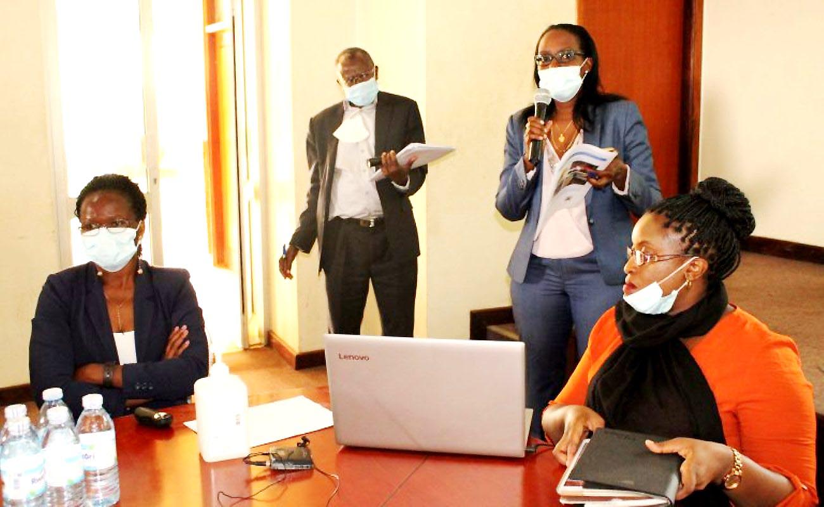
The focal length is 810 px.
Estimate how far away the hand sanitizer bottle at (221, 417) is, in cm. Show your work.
Edges: (218, 360), (225, 460)
True span ≈ 19.1 cm
Apparent span = √((225 - 218)² + (460 - 360)²) = 100 px
Depth = focal length · true span / apparent span = 810 · 19.1 / 100 = 154.7 cm
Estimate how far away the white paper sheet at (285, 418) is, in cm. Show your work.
Edges: (249, 431), (331, 412)
True span ≈ 18.4 cm
Apparent span = √((331 - 249)² + (431 - 412)²) = 84 px
Depth = focal length · true span / apparent span = 810 · 18.4 / 84 = 177.4 cm
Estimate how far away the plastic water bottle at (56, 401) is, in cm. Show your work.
Edges: (43, 390), (43, 443)
True span ≈ 9.3 cm
Apparent span = 443 - 390 = 53 px
Depth = focal length · true span / apparent span = 810 · 9.3 / 53 = 142.1 cm
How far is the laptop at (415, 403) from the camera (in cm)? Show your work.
Edges: (328, 390), (525, 400)
True span ≈ 36.6 cm
Apparent span = √((525 - 328)² + (400 - 390)²) = 197 px
Depth = focal length · true span / apparent span = 810 · 36.6 / 197 = 150.5 cm
